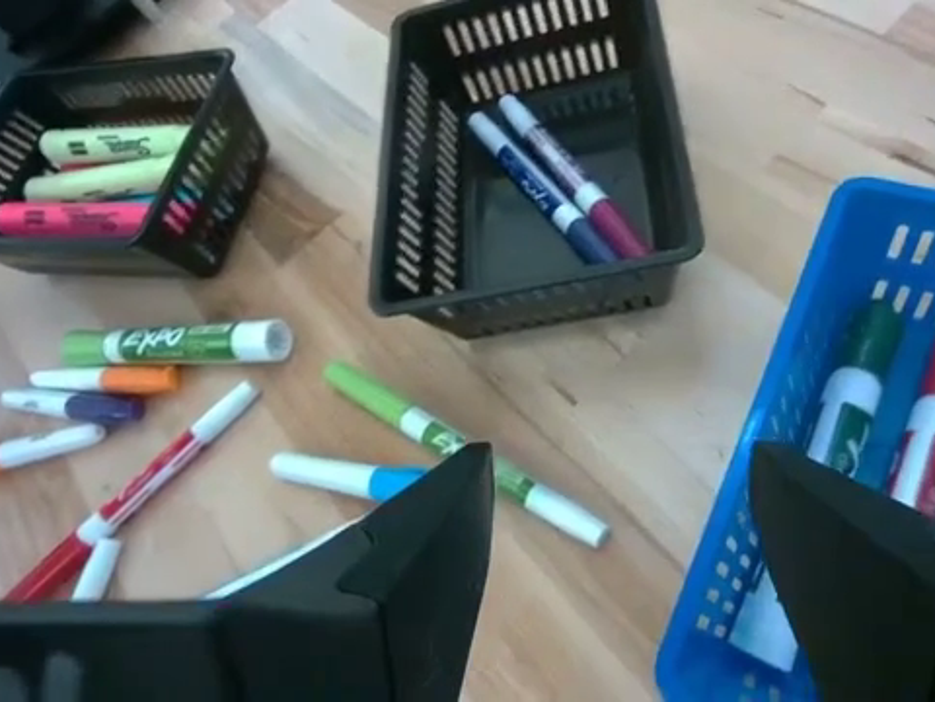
Q1. alignment move for the blue-capped white marker at (367, 480)? In millimeters, please.
A1. Left by 84 millimeters, then down by 70 millimeters

Q2. how far left or right do the fingers have to go to be in line with the orange marker at (119, 379)
In millimeters, please.
A2. Left by 213 millimeters

Q3. Report the distance the orange marker at (119, 379) lies ahead of the fingertips along the gripper's heading. In millimeters, please.
A3. ~168 millimeters

Q4. Ignoring left-right and up-down, how far ahead of the fingers along the gripper's pointing direction is the blue-capped white marker at (367, 480)? In millimeters, please.
A4. ~108 millimeters

